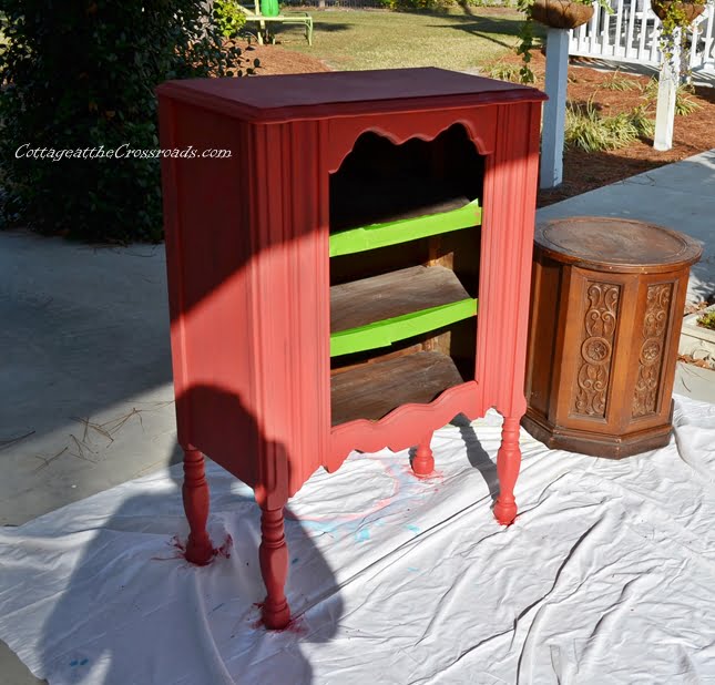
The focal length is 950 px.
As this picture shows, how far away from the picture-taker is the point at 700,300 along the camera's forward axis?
5320mm

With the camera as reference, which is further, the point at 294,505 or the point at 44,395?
the point at 44,395

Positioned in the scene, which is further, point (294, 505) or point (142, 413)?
point (142, 413)

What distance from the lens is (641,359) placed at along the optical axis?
11.9 feet

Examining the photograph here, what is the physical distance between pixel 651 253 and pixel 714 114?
26.4 ft

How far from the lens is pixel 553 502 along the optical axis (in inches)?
136

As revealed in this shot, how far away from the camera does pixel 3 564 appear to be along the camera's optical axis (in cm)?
308

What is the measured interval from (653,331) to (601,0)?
5007 millimetres

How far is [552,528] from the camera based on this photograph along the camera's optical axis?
331cm

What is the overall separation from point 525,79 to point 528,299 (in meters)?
5.54

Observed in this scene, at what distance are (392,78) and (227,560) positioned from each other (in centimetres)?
161

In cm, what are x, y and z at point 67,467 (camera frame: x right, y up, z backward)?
(-112, -48, -368)

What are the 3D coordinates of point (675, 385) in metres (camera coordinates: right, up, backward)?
(1.47, -0.20, -4.39)

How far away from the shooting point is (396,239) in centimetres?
268

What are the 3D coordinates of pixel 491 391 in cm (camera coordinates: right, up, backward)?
(44, -16, -312)

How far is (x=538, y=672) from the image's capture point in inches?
104

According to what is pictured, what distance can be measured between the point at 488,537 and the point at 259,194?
5.13ft

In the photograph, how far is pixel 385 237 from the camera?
265 cm

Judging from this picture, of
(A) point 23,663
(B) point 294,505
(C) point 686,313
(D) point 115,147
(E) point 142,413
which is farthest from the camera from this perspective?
(D) point 115,147

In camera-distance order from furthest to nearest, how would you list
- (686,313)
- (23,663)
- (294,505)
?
(686,313) → (294,505) → (23,663)

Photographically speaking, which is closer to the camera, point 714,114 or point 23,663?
point 23,663

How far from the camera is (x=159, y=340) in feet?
16.0

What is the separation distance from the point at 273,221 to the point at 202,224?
33 centimetres
